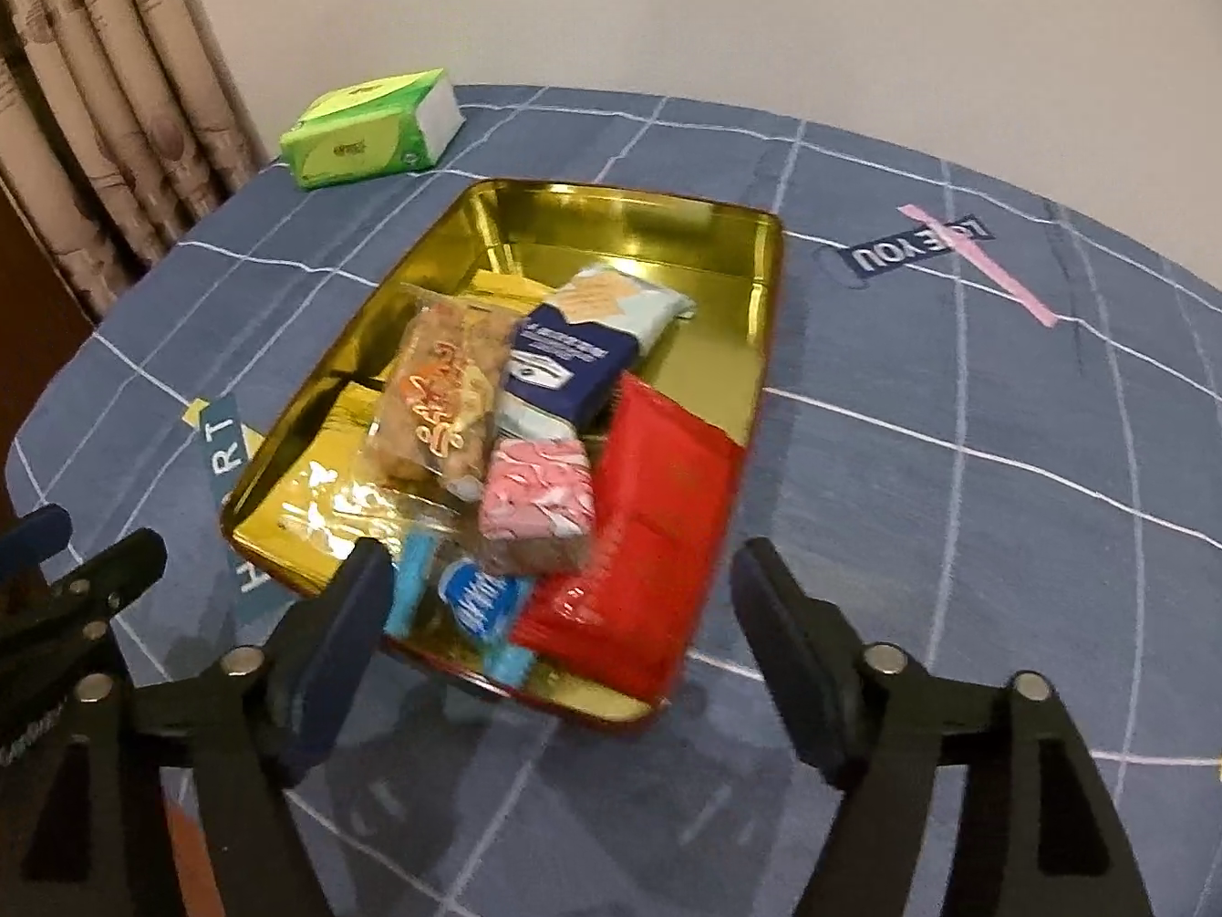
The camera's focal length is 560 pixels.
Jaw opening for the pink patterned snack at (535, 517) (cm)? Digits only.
3.3
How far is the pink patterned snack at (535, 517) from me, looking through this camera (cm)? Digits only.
15.6
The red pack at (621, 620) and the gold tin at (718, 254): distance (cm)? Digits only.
19.9
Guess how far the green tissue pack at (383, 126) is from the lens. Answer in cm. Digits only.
39.0
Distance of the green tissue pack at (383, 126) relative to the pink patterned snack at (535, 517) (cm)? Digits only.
36.5
